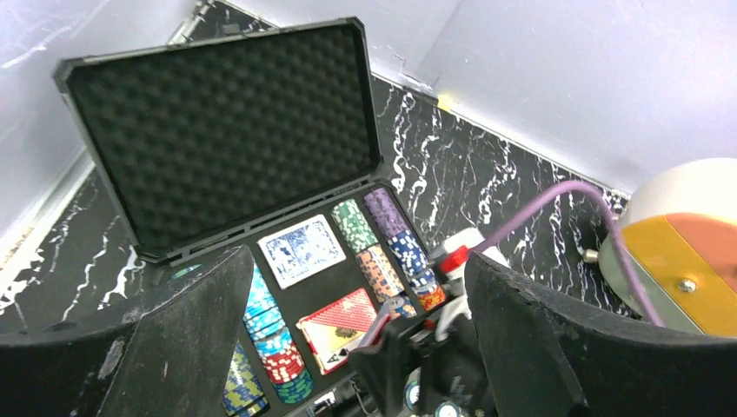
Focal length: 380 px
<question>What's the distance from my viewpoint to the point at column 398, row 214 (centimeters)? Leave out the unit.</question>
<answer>52.0</answer>
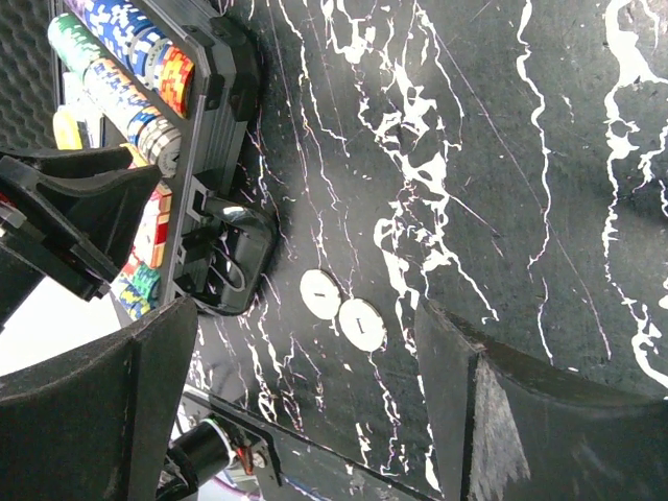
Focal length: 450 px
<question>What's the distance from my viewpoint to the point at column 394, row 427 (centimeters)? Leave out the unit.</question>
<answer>33.9</answer>
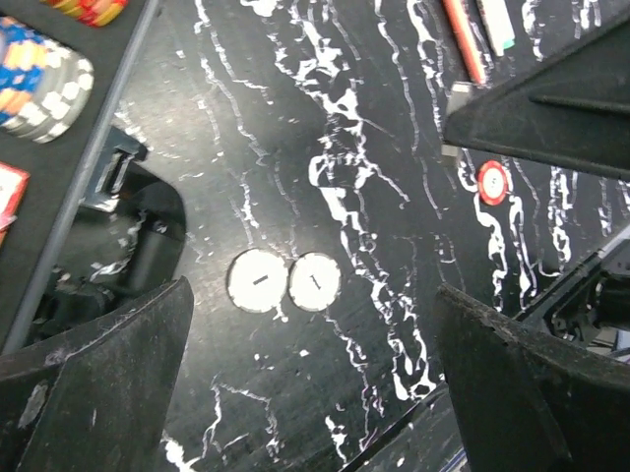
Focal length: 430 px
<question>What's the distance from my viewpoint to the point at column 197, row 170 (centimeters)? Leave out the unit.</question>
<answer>24.7</answer>
